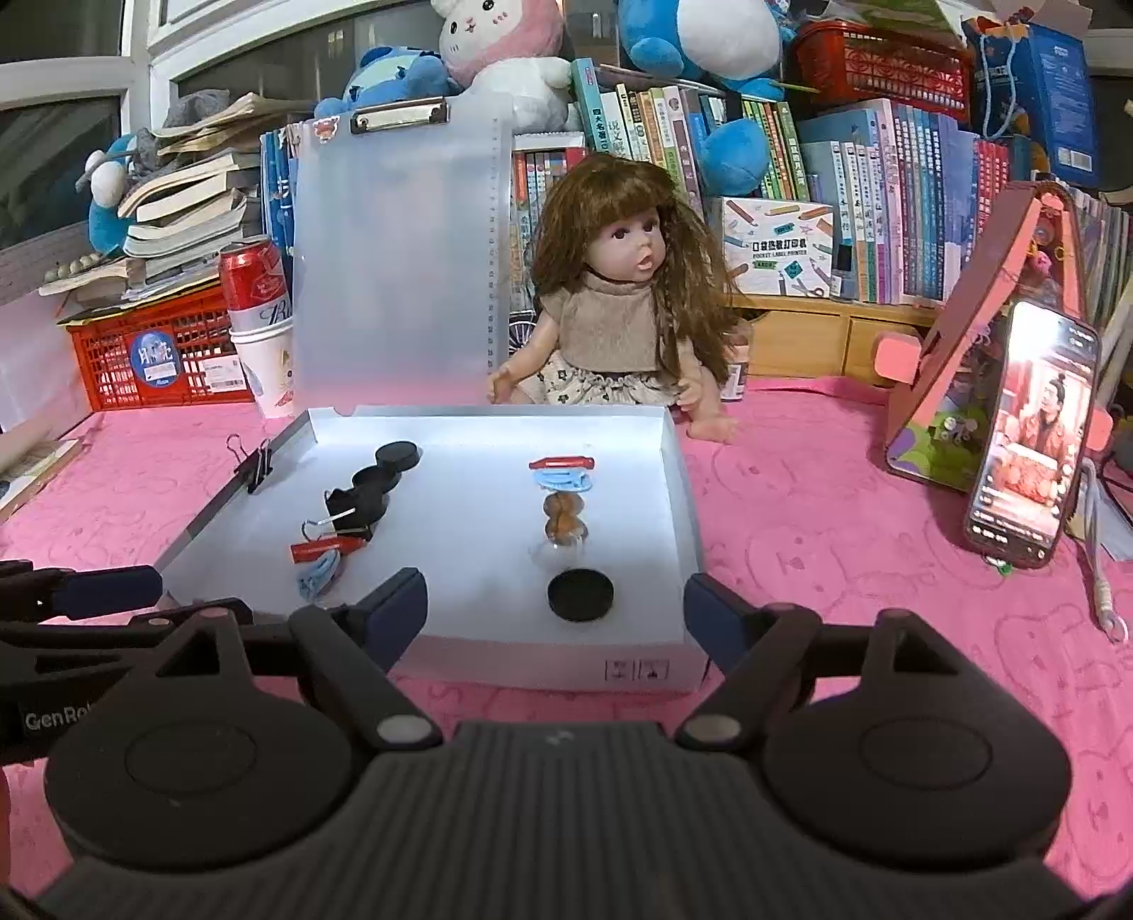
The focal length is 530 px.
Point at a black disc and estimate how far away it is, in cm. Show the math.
Position in the image: (580, 595)
Endpoints: (548, 595), (612, 595)
Apparent size = 612 - 548 = 64 px
Real size ≈ 3.3 cm
Distance = focal length · real size / apparent size = 530 · 3.3 / 64 = 27.3 cm
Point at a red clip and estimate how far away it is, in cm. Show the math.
Position in the image: (549, 461)
Endpoints: (530, 462), (594, 462)
Apparent size = 594 - 530 = 64 px
Real size ≈ 4.5 cm
Distance = focal length · real size / apparent size = 530 · 4.5 / 64 = 37.3 cm
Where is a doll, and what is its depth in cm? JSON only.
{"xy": [627, 269], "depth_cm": 39.1}
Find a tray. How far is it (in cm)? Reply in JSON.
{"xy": [466, 519], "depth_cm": 32.6}
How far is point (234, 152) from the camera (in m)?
0.404
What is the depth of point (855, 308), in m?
0.457
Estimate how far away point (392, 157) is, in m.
0.428
